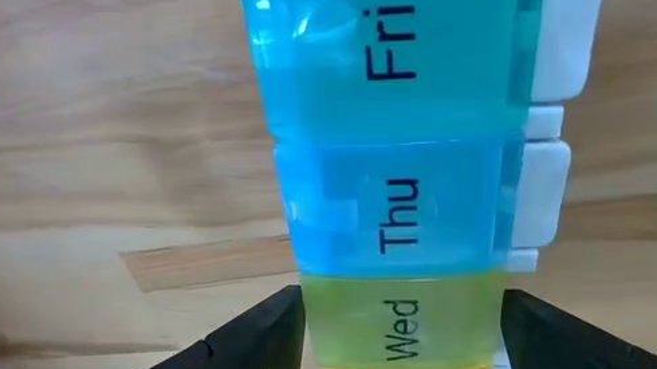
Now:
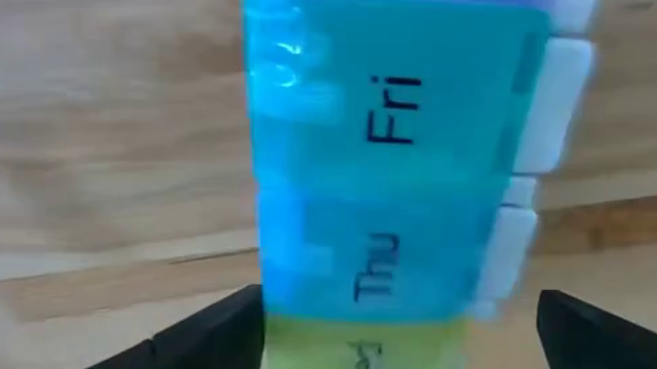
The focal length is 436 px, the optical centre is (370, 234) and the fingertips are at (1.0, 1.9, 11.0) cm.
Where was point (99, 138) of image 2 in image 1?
[226, 115]
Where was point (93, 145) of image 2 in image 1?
[222, 122]
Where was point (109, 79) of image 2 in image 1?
[226, 59]
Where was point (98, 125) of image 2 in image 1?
[225, 101]
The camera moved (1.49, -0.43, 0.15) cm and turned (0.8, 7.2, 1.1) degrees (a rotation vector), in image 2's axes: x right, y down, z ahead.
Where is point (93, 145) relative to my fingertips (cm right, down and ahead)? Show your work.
In image 1: (222, 122)
Lens distortion: small
Without the rotation = (222, 122) rotated by (-0.8, -7.2, -1.1) degrees = (156, 126)
Disparity in x = 156 - 93 = 63 px
Pixels from centre = 156 - 370 = -214 px
Depth = (focal length * move right - pixels from centre * move ahead) / disparity = (436 * 1.49 - (-214) * 0.15) / 63 = (649.64 - (-32.1)) / 63 = 681.74 / 63 = 10.8 cm
Right of the camera = (x - centre x) * depth / focal length = (93 - 370) * 10.8 / 436 = -6.9 cm
Down from the camera = (y - centre y) * depth / focal length = (145 - 234) * 10.8 / 436 = -2.2 cm
From the fingertips = (right, down, depth) - fingertips = (-6.9, -2.2, 10.8) - (1.0, 1.9, 11.0) = (-7.9, -4.1, -0.2) cm
If I closed now, would that point be between the fingertips? no
